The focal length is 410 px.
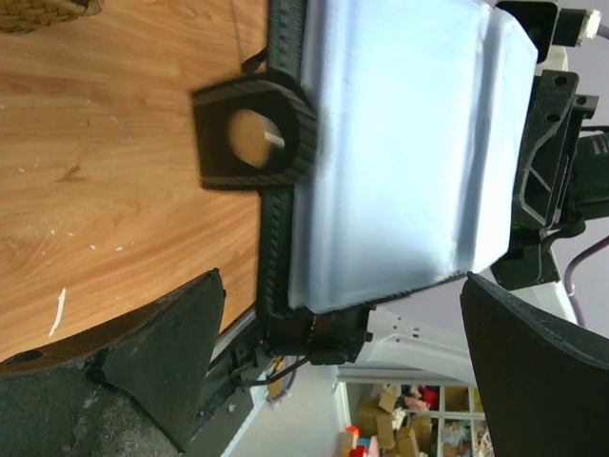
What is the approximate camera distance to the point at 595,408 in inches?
2.57

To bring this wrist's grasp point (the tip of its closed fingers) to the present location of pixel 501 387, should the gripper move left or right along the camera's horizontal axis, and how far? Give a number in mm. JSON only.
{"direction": "right", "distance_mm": 39}

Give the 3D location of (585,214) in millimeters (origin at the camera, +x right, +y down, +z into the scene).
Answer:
(206, -10, 280)

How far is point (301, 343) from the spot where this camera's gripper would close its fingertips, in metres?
0.44

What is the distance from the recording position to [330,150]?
0.359ft

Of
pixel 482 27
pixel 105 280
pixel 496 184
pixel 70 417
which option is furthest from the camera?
pixel 105 280

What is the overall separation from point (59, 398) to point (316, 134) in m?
0.07

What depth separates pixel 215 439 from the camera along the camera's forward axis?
464 mm

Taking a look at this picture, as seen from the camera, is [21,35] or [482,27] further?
[21,35]

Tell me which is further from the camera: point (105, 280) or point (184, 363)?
point (105, 280)

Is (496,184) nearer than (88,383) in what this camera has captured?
No

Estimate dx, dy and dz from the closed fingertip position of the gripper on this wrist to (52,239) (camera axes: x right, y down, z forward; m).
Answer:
(-0.189, -0.011, 0.157)

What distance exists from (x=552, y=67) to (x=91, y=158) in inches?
13.81

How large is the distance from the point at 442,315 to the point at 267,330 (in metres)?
0.41

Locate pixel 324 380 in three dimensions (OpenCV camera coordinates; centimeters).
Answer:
(4.3, 30.6, 82.6)

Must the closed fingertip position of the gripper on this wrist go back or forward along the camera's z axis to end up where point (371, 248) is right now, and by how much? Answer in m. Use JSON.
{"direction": "back", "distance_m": 0.027}

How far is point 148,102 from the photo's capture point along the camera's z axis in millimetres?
406

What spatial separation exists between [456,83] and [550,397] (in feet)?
0.30

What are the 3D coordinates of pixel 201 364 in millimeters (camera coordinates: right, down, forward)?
(-31, 41, 127)

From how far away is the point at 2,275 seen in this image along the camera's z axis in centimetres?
27.3

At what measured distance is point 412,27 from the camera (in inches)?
4.46

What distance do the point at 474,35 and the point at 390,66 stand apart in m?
0.04

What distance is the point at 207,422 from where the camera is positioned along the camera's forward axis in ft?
1.49

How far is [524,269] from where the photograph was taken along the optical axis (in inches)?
14.14

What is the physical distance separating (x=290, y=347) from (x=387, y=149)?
0.49 metres

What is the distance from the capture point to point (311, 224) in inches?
4.42

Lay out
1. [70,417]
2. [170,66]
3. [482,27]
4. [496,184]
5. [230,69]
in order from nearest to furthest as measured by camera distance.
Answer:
[70,417] → [482,27] → [496,184] → [170,66] → [230,69]
